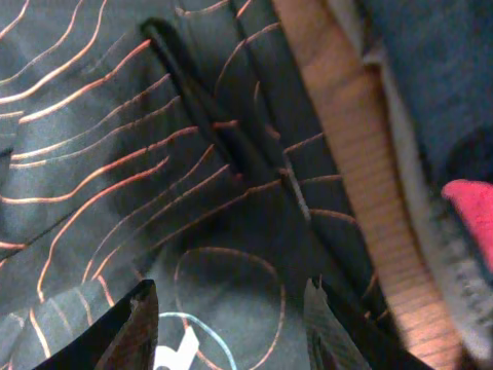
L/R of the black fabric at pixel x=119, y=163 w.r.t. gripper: left
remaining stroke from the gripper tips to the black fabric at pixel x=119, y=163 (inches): 1.7
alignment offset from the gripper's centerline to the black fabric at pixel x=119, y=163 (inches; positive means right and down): -1.6, -1.1
